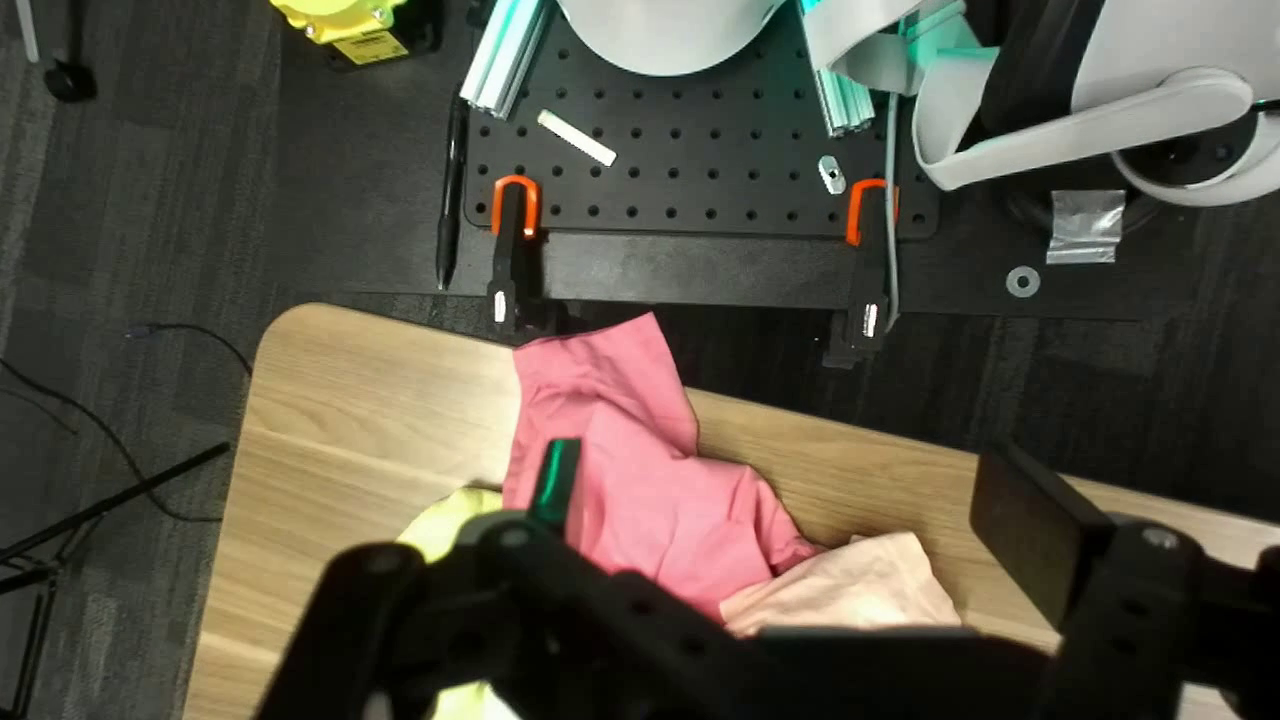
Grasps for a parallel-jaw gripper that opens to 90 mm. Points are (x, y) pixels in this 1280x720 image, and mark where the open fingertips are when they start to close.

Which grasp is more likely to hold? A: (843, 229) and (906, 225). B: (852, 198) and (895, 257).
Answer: A

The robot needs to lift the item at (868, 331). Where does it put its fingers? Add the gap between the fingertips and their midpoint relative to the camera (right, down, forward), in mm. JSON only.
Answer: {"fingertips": [[836, 227], [912, 228]], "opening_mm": 45, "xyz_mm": [143, -84, 452]}

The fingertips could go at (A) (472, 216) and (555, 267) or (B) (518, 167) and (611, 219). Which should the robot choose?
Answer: A

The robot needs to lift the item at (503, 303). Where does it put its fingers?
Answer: [[472, 250], [564, 302]]

